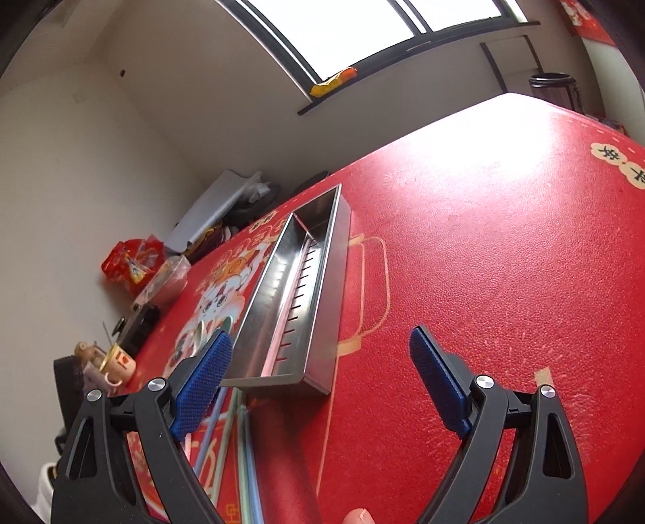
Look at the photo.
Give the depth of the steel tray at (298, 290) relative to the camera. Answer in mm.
About 287 millimeters.

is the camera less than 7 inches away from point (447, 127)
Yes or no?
No.

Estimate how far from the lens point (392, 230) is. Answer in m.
About 0.257 meters.

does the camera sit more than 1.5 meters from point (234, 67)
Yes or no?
No.

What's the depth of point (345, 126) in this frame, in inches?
About 42.7 inches.

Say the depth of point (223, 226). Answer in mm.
About 1118 millimeters.

